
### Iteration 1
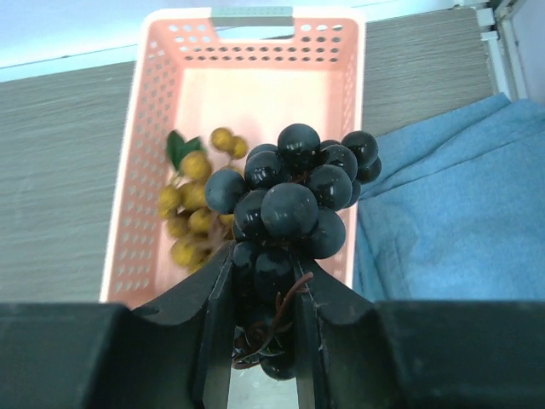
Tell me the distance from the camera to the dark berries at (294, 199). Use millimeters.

Depth: 114 mm.

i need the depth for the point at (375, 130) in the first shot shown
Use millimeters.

That's 362 mm.


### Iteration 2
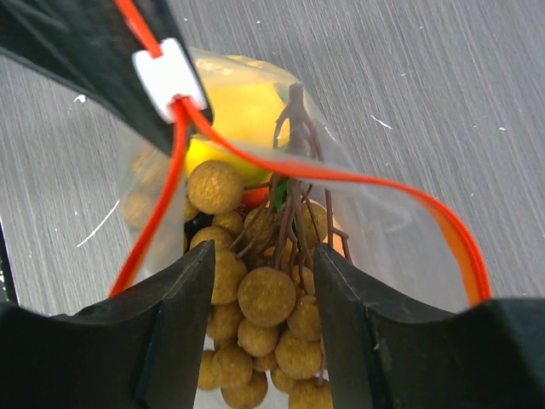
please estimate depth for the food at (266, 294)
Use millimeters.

Estimated at 158 mm.

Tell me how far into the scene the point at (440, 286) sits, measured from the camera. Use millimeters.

Depth: 314 mm.

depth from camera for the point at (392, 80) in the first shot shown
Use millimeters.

Somewhere near 369 mm.

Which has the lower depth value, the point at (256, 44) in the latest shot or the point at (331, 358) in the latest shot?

The point at (331, 358) in the latest shot, by the look of it.

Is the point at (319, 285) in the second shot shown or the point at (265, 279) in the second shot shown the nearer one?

The point at (319, 285) in the second shot shown is in front.

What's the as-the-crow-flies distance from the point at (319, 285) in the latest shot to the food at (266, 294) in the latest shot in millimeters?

Around 35 mm, point to point.

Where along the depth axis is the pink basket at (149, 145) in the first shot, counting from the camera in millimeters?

Roughly 339 mm from the viewpoint.

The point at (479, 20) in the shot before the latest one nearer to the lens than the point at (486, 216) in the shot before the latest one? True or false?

False.

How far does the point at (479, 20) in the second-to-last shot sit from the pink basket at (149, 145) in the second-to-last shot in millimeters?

Roughly 399 mm in a straight line.

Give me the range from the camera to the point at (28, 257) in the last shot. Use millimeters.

It's roughly 303 mm from the lens.

